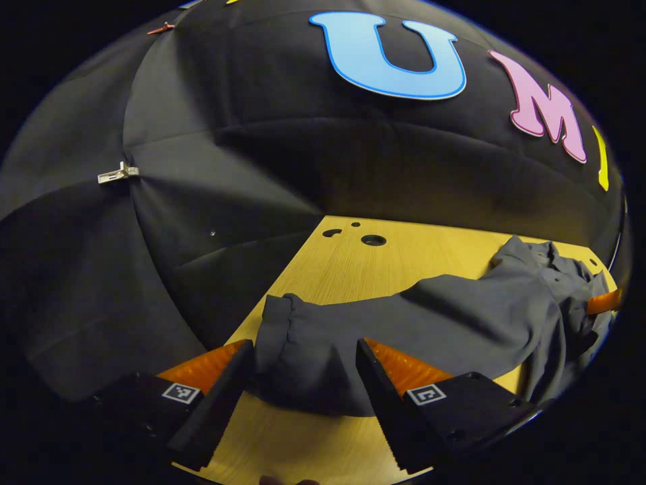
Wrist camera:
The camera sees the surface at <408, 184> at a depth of 0.473 m.
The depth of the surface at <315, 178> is 0.520 m.
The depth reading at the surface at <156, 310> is 0.386 m.
